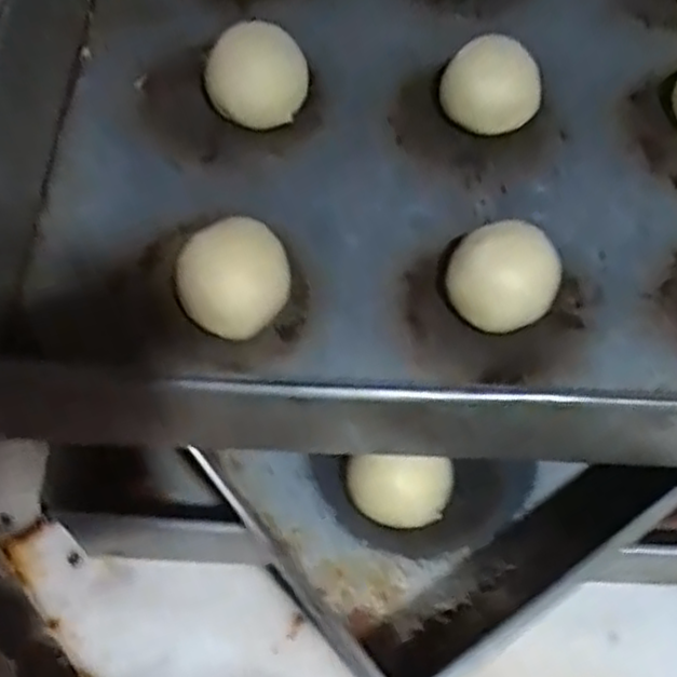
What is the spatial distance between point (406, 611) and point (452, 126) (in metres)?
0.232

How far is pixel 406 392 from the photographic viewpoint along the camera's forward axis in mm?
244

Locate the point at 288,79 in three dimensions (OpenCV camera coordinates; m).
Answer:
(-0.022, -0.113, 0.389)

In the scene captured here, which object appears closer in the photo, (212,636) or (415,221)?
(415,221)

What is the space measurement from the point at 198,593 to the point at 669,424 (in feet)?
1.036

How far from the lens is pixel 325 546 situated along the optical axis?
0.355 m

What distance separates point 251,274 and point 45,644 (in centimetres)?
30.8

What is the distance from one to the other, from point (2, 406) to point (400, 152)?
0.722 ft

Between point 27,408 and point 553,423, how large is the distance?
0.183 metres

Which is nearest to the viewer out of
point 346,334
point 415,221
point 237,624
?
point 346,334

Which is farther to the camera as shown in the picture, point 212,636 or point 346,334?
point 212,636

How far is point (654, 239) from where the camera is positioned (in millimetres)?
369

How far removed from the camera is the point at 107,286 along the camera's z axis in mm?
339

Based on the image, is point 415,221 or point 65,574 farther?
point 65,574

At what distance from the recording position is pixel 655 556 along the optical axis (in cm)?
36.4

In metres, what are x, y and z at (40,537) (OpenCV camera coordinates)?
(-0.194, 0.132, 0.495)

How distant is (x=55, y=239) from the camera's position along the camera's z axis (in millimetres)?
346

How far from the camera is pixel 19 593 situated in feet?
1.590

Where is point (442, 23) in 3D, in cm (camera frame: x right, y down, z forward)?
(5.6, -16.1, 45.3)

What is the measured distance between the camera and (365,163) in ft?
1.276

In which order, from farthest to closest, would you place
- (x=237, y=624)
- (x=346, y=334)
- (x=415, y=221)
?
(x=237, y=624) → (x=415, y=221) → (x=346, y=334)

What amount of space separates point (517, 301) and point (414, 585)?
135 mm

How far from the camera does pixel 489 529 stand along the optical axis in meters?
0.362
